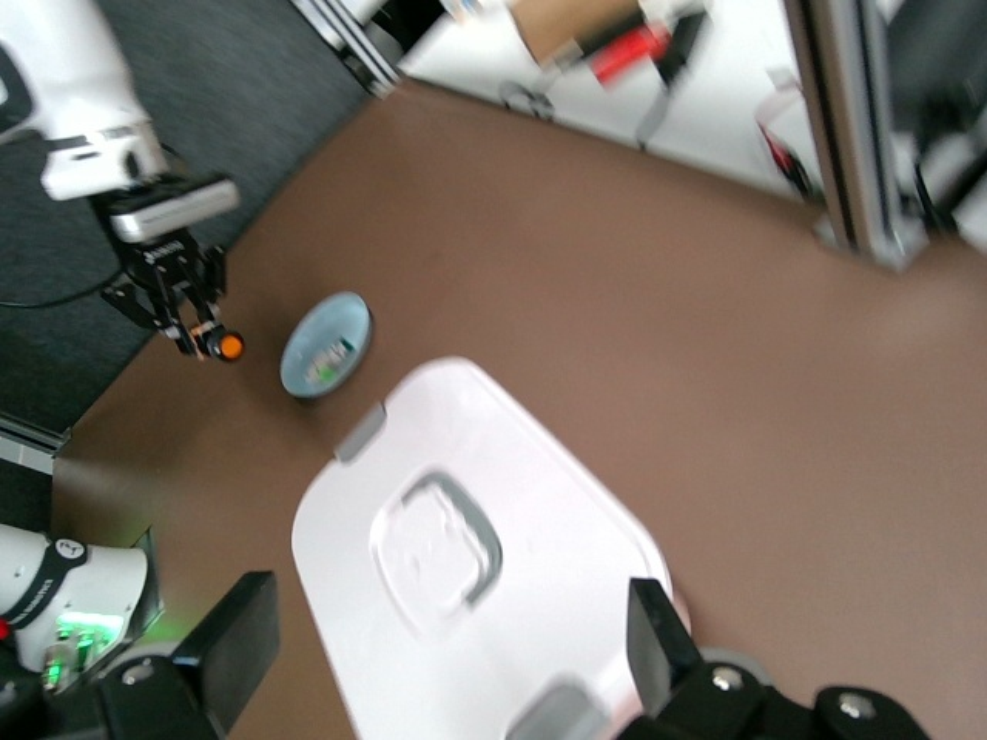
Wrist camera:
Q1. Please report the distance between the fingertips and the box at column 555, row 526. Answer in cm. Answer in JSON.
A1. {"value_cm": 24.4}

